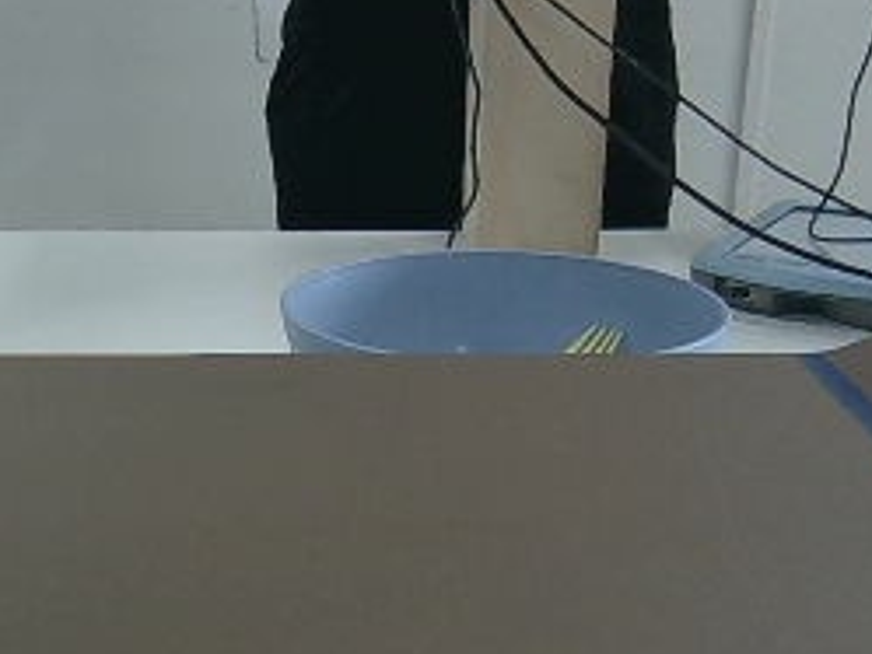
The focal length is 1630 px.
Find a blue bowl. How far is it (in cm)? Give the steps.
Position in the image: (436, 299)
Edge pixels: (281, 302), (719, 302)
Span in the image = 719 - 281 = 438 px
Real span ~ 19.5 cm
Depth = focal length * real span / span in the image = 1630 * 19.5 / 438 = 72.6 cm
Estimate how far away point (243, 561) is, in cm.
44.8
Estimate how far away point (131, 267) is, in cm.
115.5
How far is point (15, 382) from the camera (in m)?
0.596
